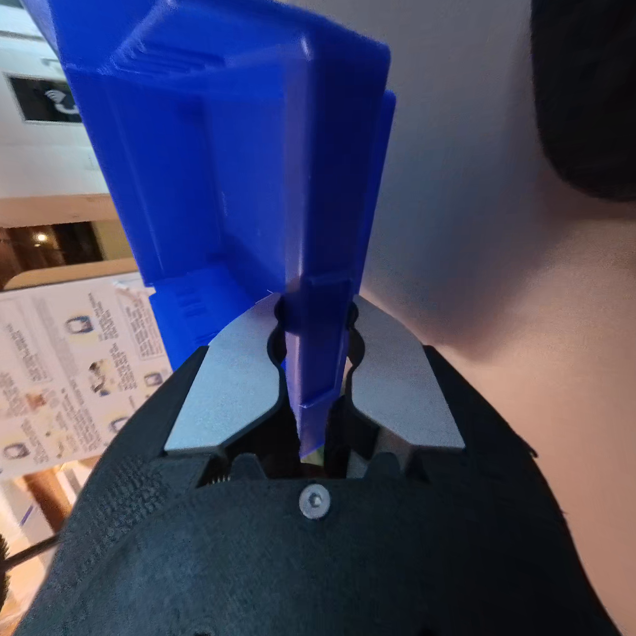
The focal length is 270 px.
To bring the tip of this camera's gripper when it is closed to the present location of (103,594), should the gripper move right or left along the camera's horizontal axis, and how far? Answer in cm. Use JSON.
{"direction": "left", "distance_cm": 3.1}

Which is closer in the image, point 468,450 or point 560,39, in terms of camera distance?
point 468,450

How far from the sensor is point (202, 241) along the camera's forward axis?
341 mm

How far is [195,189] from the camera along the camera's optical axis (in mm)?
303

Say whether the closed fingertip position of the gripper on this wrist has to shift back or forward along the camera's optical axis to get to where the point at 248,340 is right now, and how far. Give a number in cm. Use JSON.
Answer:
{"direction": "back", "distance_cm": 4.8}

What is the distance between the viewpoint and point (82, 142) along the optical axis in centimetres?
338.6

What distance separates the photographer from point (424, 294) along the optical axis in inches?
7.56

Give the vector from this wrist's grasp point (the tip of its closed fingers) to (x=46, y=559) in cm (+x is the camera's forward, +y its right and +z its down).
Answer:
(235.5, -254.1, 227.6)

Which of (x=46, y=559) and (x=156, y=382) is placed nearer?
(x=156, y=382)

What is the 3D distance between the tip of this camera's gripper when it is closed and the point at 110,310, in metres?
0.405

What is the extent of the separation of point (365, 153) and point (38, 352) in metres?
0.536

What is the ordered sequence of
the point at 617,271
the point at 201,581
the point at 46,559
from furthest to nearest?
1. the point at 46,559
2. the point at 617,271
3. the point at 201,581

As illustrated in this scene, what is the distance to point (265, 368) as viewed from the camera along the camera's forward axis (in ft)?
0.275

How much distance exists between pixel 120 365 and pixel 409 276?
455mm

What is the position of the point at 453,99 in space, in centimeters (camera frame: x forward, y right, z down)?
(14.4, 7.3, -11.8)

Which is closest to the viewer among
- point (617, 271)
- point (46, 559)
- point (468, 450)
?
point (468, 450)

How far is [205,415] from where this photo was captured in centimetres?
7.0

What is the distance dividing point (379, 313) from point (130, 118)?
29.9cm

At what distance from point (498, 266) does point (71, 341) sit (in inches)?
21.06

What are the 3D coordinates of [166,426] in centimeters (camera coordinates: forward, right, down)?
(6.7, -3.8, 2.7)

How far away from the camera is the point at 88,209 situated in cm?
408.0

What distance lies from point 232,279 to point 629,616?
39.0 centimetres

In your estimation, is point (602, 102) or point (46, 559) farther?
point (46, 559)

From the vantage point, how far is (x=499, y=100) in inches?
4.97

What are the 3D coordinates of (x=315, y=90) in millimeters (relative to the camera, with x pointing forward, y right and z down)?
(69, -1, -59)

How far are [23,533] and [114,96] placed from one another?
3907mm

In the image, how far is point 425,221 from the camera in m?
0.177
